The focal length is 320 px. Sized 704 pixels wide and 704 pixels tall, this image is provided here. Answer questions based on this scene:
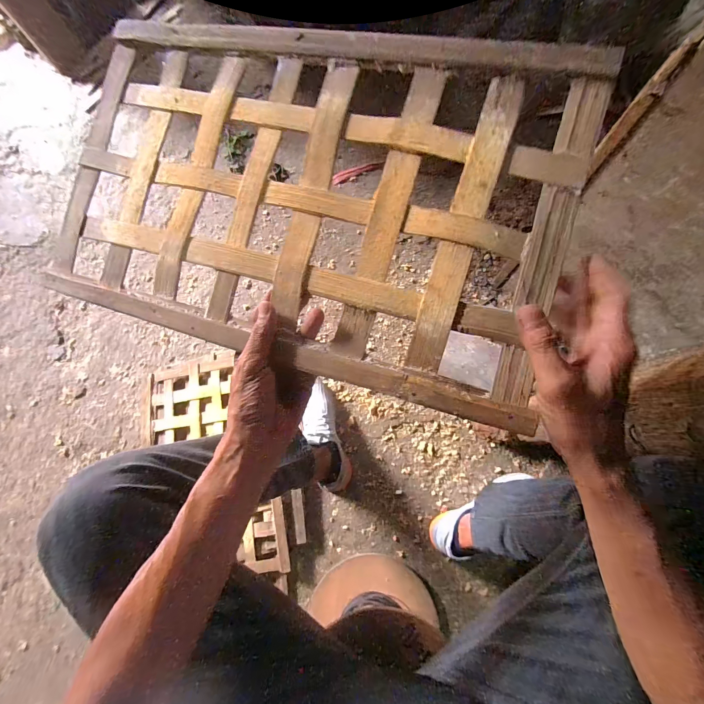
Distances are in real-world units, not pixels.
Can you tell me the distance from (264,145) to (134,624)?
460 millimetres

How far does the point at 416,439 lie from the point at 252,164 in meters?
0.69

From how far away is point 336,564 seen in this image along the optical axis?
29.19 inches

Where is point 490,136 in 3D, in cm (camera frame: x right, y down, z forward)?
(12.2, -19.0, 28.0)

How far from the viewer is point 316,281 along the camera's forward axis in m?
0.31

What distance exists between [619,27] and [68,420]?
1288mm

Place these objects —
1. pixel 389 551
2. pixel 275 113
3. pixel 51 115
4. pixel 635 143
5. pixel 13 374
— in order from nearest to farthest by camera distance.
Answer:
pixel 275 113 → pixel 635 143 → pixel 389 551 → pixel 13 374 → pixel 51 115

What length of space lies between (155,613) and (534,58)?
578 mm

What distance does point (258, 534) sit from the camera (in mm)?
734

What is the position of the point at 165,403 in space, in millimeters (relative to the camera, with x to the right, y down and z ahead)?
(-482, 132, 820)

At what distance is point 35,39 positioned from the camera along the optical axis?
1004 millimetres

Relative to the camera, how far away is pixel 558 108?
27.1 centimetres

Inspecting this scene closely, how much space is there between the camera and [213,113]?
347 mm

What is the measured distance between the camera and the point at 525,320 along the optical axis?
24.6cm

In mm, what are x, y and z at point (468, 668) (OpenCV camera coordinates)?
(144, 392, 392)

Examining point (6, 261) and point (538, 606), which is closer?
point (538, 606)

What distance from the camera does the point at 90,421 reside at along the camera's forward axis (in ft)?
2.76

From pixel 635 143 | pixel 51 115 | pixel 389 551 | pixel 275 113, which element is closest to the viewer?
pixel 275 113

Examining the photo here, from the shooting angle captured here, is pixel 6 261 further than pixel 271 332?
Yes

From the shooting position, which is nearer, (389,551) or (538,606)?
(538,606)

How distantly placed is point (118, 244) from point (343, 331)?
0.29 meters

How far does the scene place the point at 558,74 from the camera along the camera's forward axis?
26.7 cm

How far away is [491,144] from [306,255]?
0.19 meters
